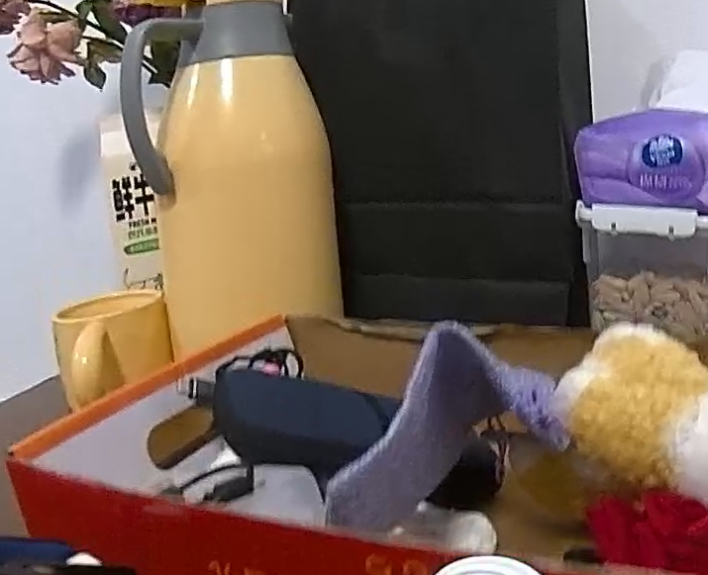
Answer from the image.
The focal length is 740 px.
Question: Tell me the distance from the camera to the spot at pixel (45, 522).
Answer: 27.9 cm

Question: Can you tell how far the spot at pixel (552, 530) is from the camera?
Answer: 30.9 cm

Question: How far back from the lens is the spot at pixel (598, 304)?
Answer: 52.6 cm

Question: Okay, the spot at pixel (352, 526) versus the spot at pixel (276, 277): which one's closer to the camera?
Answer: The spot at pixel (352, 526)

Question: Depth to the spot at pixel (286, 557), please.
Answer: 21.2 cm

